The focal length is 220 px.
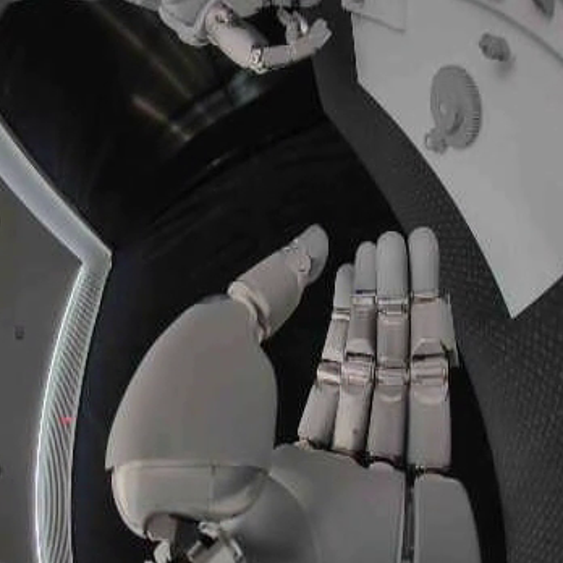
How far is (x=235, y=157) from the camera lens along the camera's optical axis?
136.1 centimetres

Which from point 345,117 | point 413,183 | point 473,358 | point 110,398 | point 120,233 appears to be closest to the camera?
point 473,358

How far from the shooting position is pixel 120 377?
1061 mm

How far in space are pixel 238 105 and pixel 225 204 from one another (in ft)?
1.53

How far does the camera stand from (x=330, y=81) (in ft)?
1.55

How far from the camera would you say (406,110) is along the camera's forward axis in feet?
0.74

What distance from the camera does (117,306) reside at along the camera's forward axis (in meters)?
1.32

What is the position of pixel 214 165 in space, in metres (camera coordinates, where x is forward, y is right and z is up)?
(1.365, -0.438, 0.618)

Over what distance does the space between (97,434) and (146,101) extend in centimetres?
160.1

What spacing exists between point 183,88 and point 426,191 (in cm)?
122.0

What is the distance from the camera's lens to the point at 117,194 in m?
1.24

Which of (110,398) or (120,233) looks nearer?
(110,398)

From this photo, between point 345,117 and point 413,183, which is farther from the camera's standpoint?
point 345,117

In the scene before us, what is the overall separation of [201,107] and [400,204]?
117.0 cm

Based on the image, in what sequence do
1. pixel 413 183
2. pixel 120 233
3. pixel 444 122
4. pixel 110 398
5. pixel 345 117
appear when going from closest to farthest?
pixel 444 122 < pixel 413 183 < pixel 345 117 < pixel 110 398 < pixel 120 233

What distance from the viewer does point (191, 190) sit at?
4.742 feet

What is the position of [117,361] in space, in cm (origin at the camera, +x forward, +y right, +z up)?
(112.5, -104.2, -36.7)

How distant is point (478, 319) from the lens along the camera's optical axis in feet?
0.63

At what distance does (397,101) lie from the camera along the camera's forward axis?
238mm

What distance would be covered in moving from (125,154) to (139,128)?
17.5 cm

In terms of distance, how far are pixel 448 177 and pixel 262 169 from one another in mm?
1094

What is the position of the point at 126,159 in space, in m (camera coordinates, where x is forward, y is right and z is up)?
(1.108, -0.937, 0.629)

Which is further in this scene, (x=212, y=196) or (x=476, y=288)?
(x=212, y=196)
